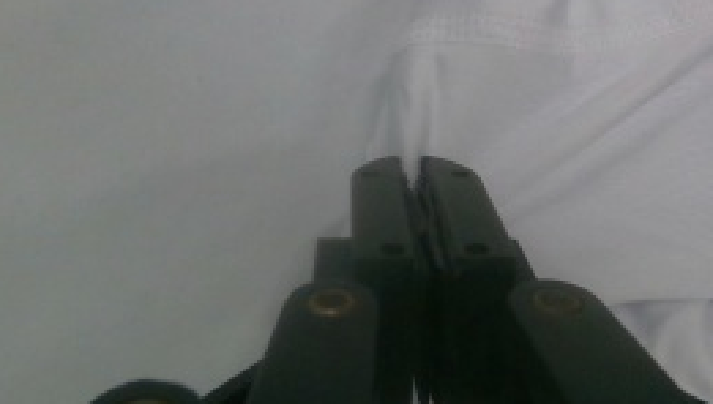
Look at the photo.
Guess how far point (217, 39) is from the lens. Roughly is fine. Don't use digits.
Twelve centimetres.
I'd like the distance from the camera to point (274, 290). Roughly is fine. Don't use digits.
Twelve centimetres.
Am I right that point (588, 69) is closer to the camera than point (12, 380), or not? (Y/N)
N.
In three-dimensional space, how far apart are point (6, 233) and point (588, 69)? Roughly is fine. Don't use digits.
Thirteen centimetres.
Q: distance between point (501, 25) and point (12, 380)? Roughly is fine. Don't use digits.
Twelve centimetres.
How much distance separates the camera from point (6, 233)? Roughly is fine. Don't use digits.
Eleven centimetres.
Camera-to-point (501, 25) range? Roughly is fine. Don't use digits.
Twelve centimetres.
